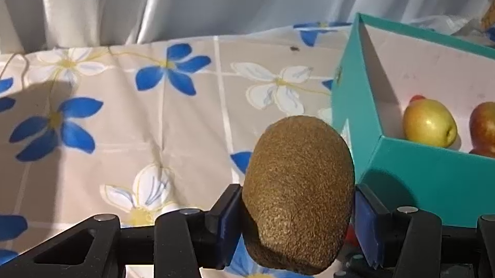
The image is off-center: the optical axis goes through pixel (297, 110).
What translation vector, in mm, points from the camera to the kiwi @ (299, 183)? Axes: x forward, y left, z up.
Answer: (126, -2, -28)
